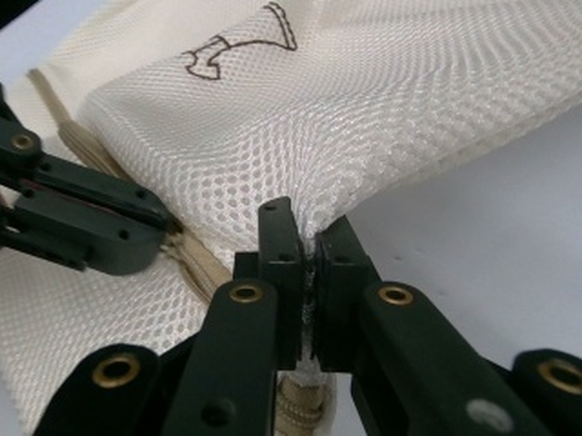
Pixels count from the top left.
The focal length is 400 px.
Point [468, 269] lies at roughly 17.0 cm from the camera.
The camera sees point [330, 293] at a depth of 7.8 cm.
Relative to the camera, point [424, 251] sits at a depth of 17.7 cm.
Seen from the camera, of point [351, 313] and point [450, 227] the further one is point [450, 227].
